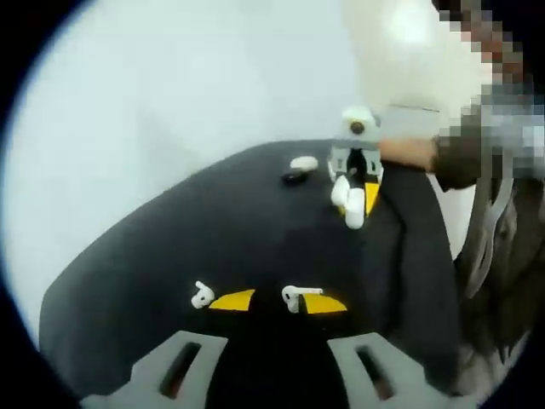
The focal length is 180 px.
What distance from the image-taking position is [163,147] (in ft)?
1.594

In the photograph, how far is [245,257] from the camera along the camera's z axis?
0.196 meters

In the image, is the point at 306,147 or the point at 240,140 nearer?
the point at 306,147

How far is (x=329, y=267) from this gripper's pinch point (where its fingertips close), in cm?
6.6

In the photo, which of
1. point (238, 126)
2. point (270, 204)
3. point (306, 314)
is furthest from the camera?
point (238, 126)

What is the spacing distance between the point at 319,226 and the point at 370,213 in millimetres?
75

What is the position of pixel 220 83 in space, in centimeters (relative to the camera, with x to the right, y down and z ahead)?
(-24.1, -52.7, 59.2)

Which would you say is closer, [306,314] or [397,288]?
[306,314]

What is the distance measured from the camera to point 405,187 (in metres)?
0.265

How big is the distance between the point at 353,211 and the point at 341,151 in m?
0.144

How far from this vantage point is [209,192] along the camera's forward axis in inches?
15.67

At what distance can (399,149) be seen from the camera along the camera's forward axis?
0.327 m

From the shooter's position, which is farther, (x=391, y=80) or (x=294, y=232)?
(x=391, y=80)

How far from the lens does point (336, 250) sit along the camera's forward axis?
180 millimetres

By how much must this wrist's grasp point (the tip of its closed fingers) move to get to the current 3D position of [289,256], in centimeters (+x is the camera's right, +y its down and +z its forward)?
(1.5, 0.0, 6.2)

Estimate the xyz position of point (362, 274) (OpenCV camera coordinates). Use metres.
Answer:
(0.078, 0.061, 0.146)

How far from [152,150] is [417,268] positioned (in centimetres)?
67.7

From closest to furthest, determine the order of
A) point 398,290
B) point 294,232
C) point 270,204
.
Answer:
point 398,290, point 294,232, point 270,204

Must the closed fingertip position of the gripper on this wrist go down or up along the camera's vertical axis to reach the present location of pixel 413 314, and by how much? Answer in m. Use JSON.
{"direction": "down", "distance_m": 0.035}

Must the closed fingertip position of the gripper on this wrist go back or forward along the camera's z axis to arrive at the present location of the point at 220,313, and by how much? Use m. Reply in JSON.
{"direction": "back", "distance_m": 0.045}

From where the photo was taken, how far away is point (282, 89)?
0.704 metres

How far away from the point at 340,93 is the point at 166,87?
657 mm

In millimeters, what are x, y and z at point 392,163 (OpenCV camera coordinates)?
(275, -110, 358)

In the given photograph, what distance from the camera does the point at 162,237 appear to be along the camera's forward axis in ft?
0.868

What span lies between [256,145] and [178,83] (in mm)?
498

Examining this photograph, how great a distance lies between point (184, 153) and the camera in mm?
562

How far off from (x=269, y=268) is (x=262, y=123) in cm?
84.9
